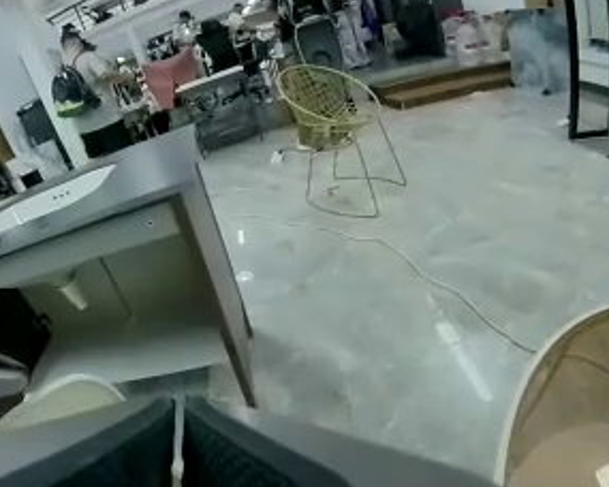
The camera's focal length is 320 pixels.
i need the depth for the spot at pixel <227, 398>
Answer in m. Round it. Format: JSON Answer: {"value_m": 0.95}
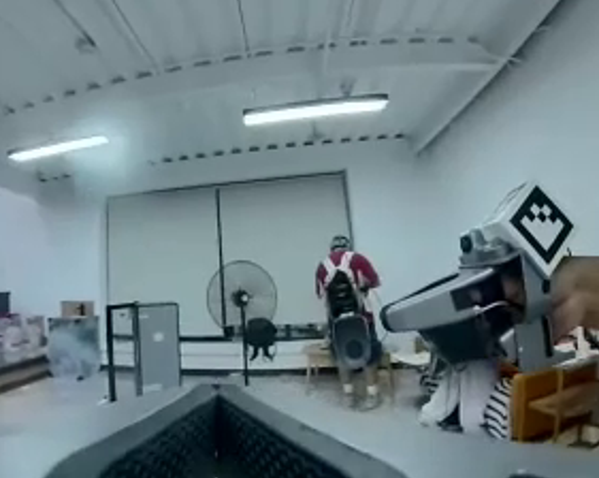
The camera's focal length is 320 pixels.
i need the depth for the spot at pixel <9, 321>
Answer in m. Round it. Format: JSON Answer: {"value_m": 3.12}
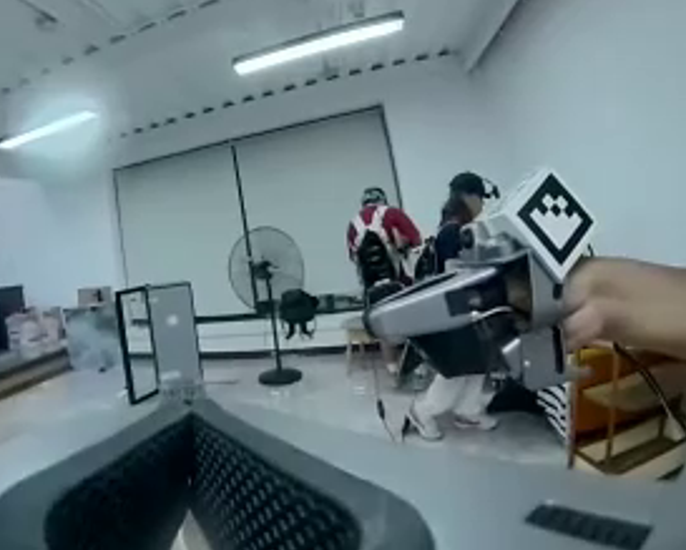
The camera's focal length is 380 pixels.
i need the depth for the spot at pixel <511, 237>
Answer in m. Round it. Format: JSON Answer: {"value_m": 0.32}
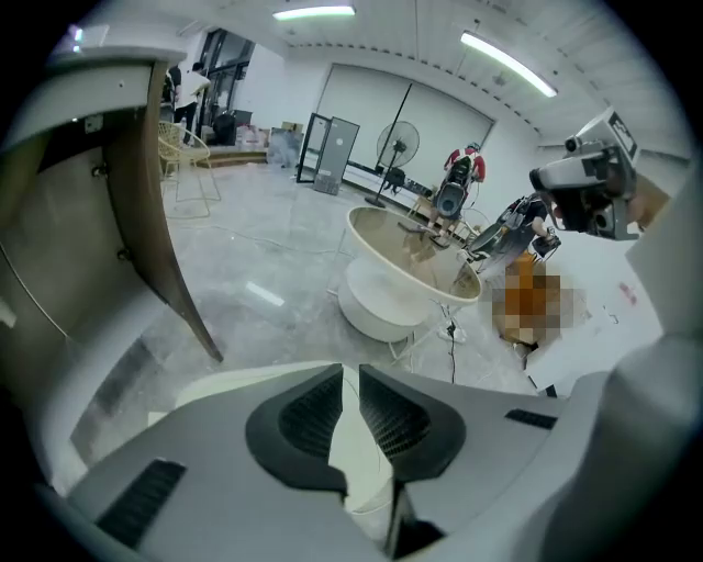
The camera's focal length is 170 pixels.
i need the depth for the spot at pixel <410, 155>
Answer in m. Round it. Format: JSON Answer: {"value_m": 2.20}
